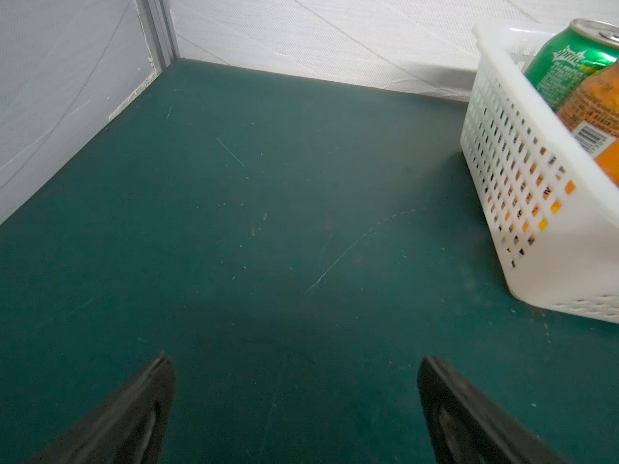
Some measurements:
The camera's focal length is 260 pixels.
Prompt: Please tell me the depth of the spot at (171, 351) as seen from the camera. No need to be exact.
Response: 153mm or so.

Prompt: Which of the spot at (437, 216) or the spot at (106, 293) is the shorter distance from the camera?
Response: The spot at (106, 293), by the look of it.

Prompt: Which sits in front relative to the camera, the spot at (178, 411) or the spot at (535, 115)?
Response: The spot at (178, 411), by the look of it.

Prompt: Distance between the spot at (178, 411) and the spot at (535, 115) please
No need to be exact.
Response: Around 256mm.

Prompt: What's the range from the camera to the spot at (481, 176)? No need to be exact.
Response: Around 244mm.

